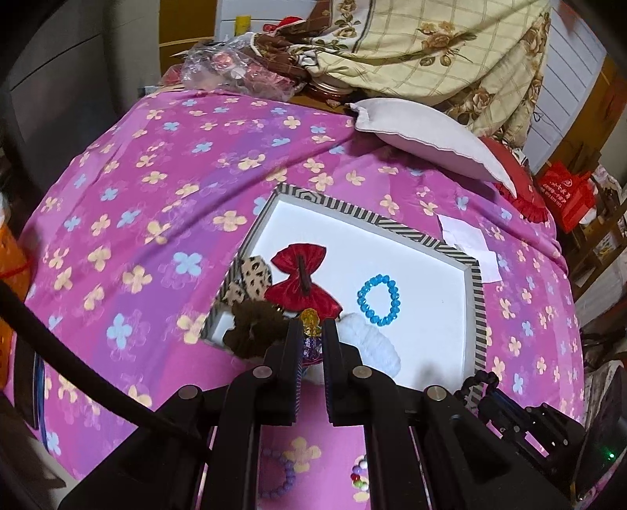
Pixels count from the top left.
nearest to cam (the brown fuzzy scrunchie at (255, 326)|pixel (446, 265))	The brown fuzzy scrunchie at (255, 326)
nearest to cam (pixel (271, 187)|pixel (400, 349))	Pixel (400, 349)
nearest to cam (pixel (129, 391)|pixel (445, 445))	Pixel (445, 445)
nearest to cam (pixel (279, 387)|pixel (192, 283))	Pixel (279, 387)
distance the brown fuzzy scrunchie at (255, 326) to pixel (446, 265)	0.305 m
